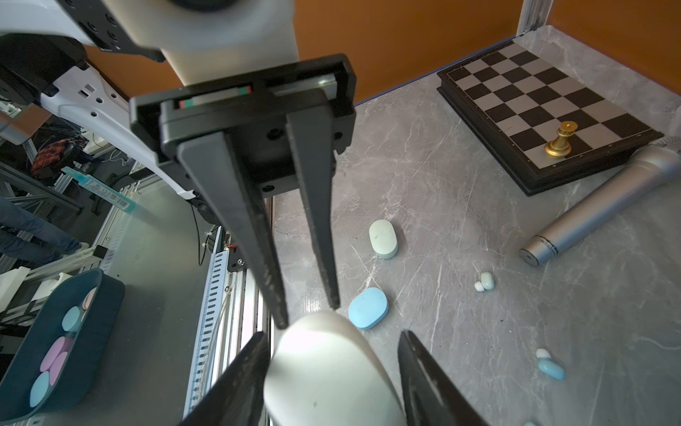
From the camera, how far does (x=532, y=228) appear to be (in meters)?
0.338

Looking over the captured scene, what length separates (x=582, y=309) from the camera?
0.277 metres

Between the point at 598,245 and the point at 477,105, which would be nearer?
the point at 598,245

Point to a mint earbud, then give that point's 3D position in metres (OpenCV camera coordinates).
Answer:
(485, 282), at (0.200, 0.094, 0.312)

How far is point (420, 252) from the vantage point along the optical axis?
37.2 cm

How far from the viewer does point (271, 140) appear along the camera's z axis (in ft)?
0.362

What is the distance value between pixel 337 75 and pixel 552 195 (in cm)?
40.2

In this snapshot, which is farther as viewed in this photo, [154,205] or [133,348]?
[154,205]

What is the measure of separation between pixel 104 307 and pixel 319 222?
63.8cm

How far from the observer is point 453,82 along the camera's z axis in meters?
0.493

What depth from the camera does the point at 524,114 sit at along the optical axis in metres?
0.395

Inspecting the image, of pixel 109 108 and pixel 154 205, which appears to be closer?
pixel 109 108

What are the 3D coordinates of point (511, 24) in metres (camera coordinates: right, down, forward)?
(0.453, -0.428, 0.602)

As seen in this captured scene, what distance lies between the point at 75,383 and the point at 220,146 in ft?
2.006

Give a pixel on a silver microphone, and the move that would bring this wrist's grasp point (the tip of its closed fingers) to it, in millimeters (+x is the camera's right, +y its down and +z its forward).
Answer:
[608, 198], offset (346, -58, 204)

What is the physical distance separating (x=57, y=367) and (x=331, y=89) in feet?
2.369

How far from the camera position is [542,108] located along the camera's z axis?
391 mm

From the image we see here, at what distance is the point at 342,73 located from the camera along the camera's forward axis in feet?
0.376

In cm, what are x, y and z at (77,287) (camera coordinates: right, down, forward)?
(-58.5, 17.6, 54.7)
